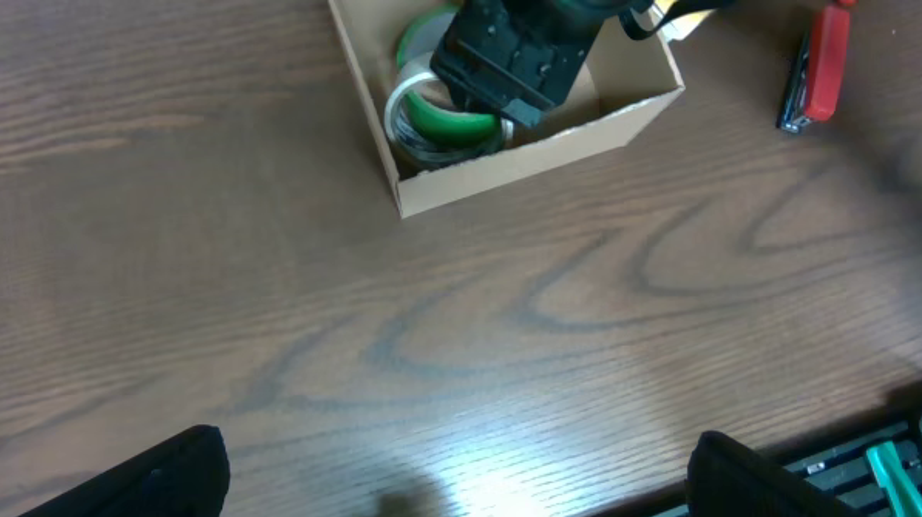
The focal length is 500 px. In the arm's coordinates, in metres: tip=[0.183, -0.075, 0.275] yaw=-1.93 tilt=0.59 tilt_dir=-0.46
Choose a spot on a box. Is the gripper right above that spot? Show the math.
Box: pixel (627, 85)
Spot straight below the gripper: (427, 373)
Error right in the picture ≈ 0.144 m
Error up in the picture ≈ 0.211 m
Picture right, in the arm's axes = (cos(yaw), sin(yaw)) = (cos(-1.93), sin(-1.93)) = (-0.352, -0.936)
Picture up, in the arm's axes = (-sin(yaw), cos(yaw)) = (0.936, -0.352)
Move = error right × picture right + error up × picture up = 0.144 × (-0.352, -0.936) + 0.211 × (0.936, -0.352) = (0.147, -0.209) m
Goal = tip + move = (0.183, -0.075) + (0.147, -0.209) = (0.330, -0.284) m
Length of the move = √(0.147² + (-0.209)²) = 0.256 m
Lined up (within 0.02 m)? 0.256 ≥ 0.02, so no
